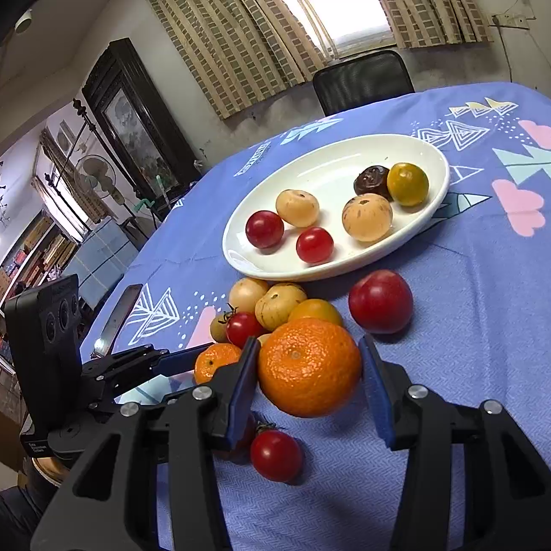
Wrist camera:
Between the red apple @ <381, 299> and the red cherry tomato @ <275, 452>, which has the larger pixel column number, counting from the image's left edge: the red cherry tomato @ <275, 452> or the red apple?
the red apple
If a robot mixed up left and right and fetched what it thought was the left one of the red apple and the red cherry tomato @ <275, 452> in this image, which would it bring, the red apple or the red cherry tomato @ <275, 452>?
the red apple
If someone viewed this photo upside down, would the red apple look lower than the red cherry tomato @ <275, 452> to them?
yes
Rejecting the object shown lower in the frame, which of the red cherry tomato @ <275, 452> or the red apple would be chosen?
the red apple
